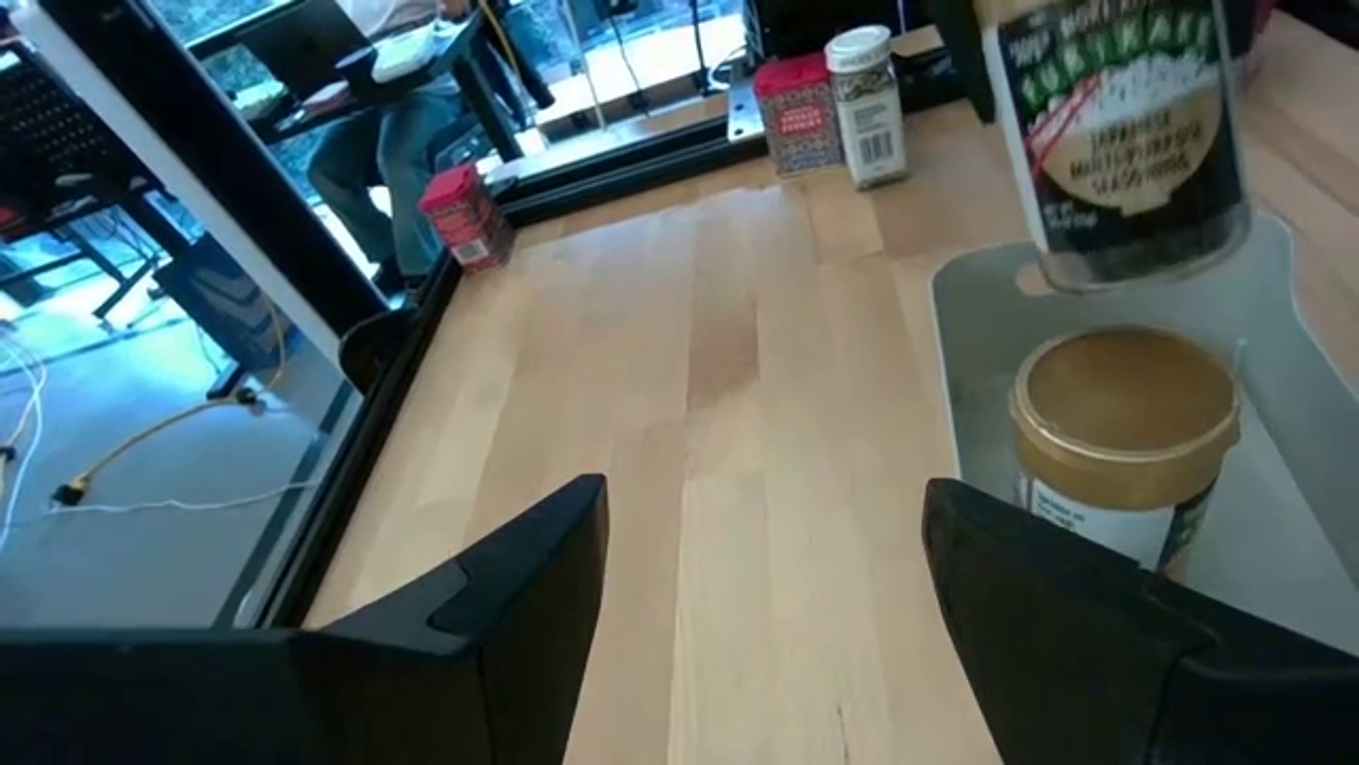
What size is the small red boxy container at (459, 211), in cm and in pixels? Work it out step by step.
Actual span ≈ 9.4 cm
Edges: (440, 175), (494, 266)
Apparent span = √((494 − 440)² + (266 − 175)²) = 106 px
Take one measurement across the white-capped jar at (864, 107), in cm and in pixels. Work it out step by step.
Actual span ≈ 4.3 cm
Edges: (838, 111), (899, 102)
Apparent span = √((899 − 838)² + (111 − 102)²) = 62 px
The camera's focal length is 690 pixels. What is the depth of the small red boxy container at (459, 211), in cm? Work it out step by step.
Depth = focal length × actual span / apparent span = 690 × 9.4 / 106 = 61.2 cm
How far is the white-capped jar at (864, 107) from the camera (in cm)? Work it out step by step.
Depth = focal length × actual span / apparent span = 690 × 4.3 / 62 = 47.9 cm
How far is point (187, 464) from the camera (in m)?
2.33
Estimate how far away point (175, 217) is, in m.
2.39
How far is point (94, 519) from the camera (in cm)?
226.7
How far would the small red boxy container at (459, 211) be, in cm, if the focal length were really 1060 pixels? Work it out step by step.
Depth = focal length × actual span / apparent span = 1060 × 9.4 / 106 = 94.0 cm
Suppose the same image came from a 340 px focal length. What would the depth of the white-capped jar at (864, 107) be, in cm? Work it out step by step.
Depth = focal length × actual span / apparent span = 340 × 4.3 / 62 = 23.6 cm
